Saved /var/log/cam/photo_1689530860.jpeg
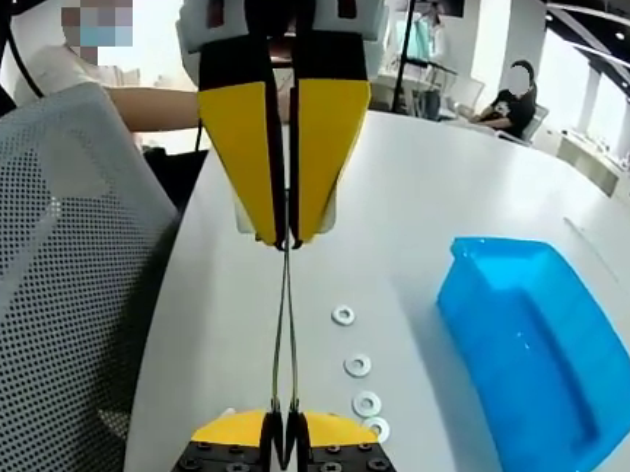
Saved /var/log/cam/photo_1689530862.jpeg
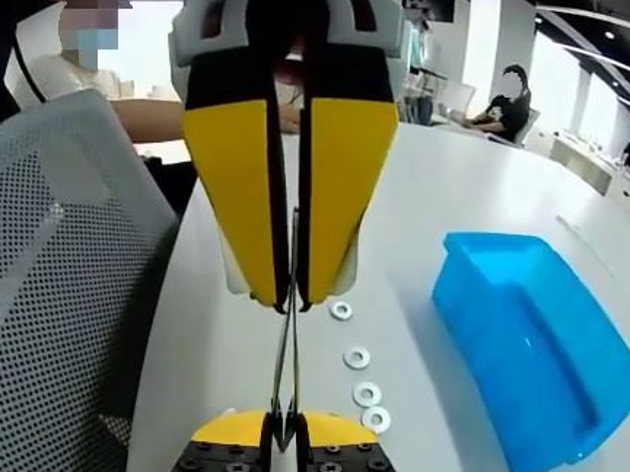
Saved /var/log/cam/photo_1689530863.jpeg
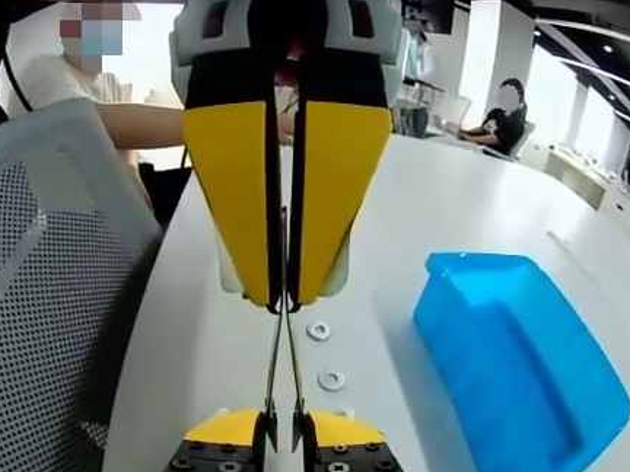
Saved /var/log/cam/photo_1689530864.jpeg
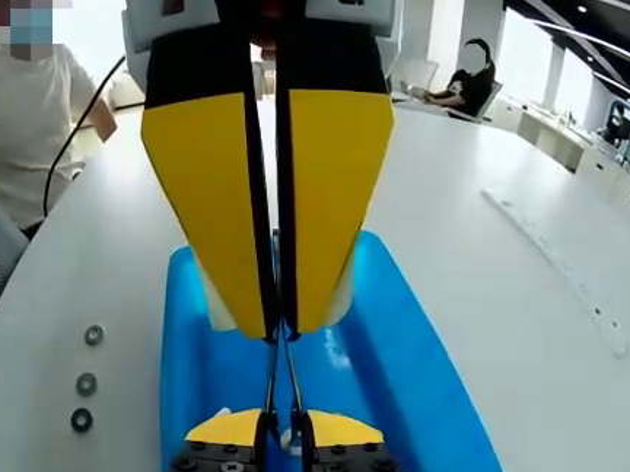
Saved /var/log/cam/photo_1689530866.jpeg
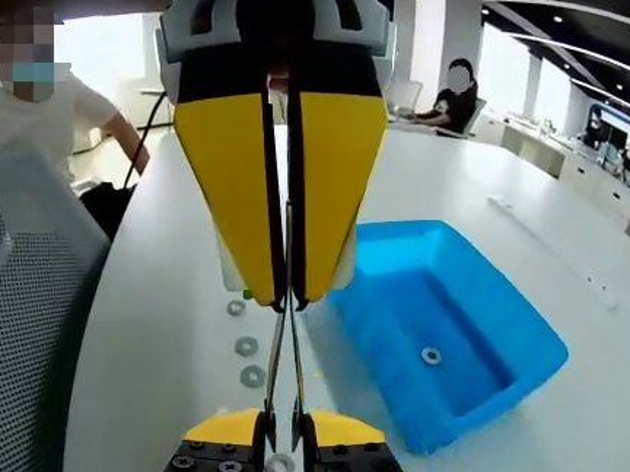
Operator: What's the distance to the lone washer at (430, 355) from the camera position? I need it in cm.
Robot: Close to 19.6 cm.
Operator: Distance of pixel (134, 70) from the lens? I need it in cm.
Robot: Around 304.1 cm.
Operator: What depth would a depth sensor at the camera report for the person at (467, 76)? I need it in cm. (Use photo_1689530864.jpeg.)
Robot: Depth: 187.4 cm.
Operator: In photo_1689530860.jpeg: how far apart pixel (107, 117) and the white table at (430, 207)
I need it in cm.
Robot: About 33.7 cm.
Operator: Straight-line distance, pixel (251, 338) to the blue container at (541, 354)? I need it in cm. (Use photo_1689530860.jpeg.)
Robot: Around 21.7 cm, point to point.
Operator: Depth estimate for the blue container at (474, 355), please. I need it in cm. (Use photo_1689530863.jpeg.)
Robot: I'd estimate 14.5 cm.
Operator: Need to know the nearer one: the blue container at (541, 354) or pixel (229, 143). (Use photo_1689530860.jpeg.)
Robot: Closer: pixel (229, 143)
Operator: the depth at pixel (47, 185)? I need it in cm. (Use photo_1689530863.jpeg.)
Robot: The depth is 15.9 cm.
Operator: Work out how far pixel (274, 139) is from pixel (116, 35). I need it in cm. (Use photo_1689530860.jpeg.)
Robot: Best guess: 447.3 cm.
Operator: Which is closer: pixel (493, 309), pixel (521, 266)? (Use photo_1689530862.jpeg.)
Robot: Closer: pixel (493, 309)
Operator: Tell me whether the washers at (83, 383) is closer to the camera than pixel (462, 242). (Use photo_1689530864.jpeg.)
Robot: Yes
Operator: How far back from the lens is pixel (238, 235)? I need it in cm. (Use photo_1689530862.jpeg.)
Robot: 6.2 cm or so.
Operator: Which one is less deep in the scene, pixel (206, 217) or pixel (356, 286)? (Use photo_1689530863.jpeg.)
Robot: Pixel (356, 286) is in front.
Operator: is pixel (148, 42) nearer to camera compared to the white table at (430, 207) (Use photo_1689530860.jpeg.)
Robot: No
